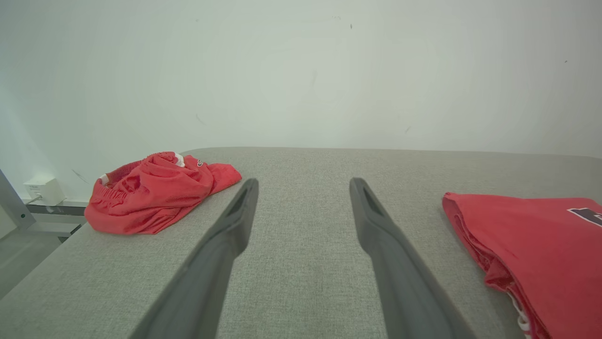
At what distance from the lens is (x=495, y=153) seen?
478 millimetres

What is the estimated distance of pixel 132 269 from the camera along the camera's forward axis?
23.2 centimetres

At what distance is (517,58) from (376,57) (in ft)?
1.18

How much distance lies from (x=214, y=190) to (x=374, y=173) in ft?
0.83

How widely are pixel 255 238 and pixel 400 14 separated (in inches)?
23.34

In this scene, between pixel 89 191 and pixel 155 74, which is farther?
pixel 89 191

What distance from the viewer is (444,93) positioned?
592mm

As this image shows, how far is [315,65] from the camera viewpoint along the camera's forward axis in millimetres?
574

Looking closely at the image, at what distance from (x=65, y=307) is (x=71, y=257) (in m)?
0.07

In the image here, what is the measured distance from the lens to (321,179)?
1.187ft

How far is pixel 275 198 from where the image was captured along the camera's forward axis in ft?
1.05

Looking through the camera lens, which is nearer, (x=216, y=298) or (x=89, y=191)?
(x=216, y=298)

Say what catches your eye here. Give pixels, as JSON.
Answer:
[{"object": "white socket box", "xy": [45, 190]}]

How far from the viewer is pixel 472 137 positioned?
0.64 metres

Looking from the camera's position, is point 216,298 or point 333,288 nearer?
point 216,298

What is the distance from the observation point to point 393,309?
0.211ft

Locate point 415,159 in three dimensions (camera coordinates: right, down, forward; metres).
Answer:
(0.216, -0.038, 0.431)

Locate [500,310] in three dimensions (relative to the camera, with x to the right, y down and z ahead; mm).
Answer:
(174, 114, 191)
